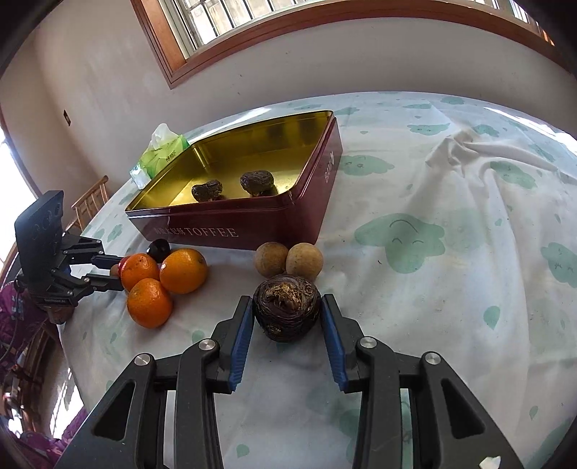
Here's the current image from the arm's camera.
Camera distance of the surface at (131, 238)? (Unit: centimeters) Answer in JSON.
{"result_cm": 27.8}
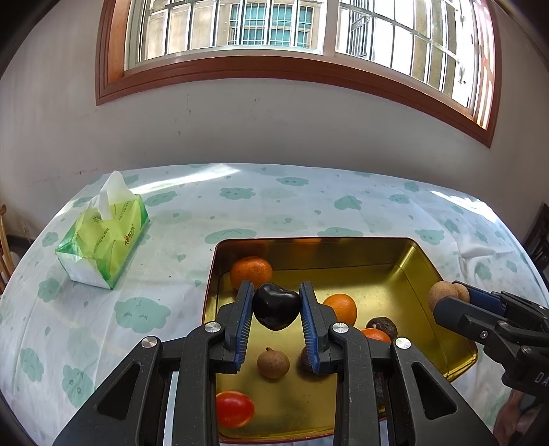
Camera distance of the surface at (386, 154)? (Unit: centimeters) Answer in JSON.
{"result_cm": 57.8}
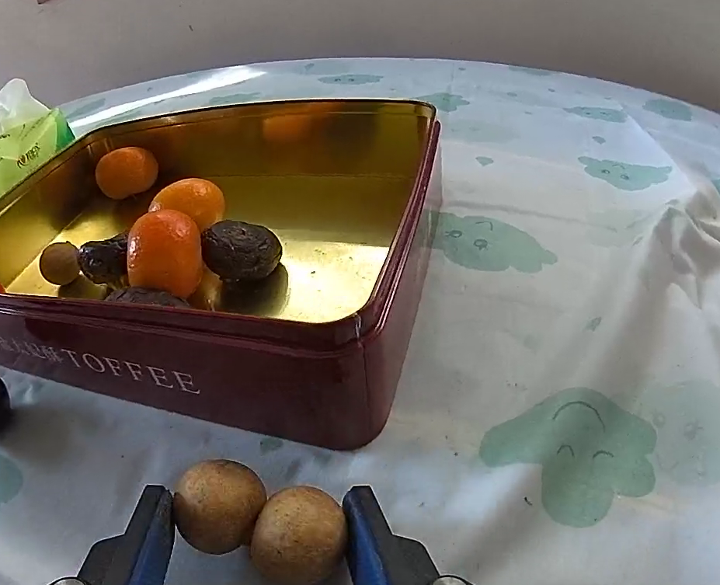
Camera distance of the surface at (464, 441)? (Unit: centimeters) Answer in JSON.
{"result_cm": 13.9}
